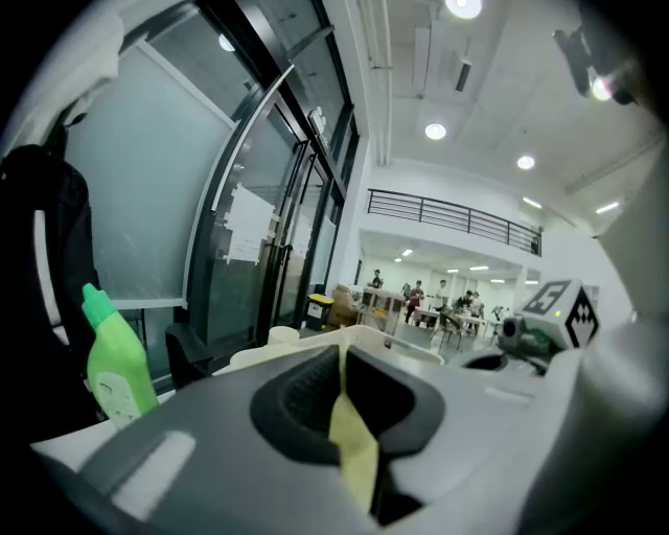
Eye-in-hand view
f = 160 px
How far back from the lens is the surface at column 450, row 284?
4.56 m
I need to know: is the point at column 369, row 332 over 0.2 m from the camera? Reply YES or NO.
YES
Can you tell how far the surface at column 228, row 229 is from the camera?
0.98 m
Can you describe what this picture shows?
A wide-angle view from a gripper shows a bright, white-walled room with tall glass doors, a green bottle on the left, a cube with black-and-white markers on the right, and people around tables in the background below a railed balcony.
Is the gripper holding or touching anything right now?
Yes, a thin, pale yellow strip of flexible-looking material is between its black fingers.
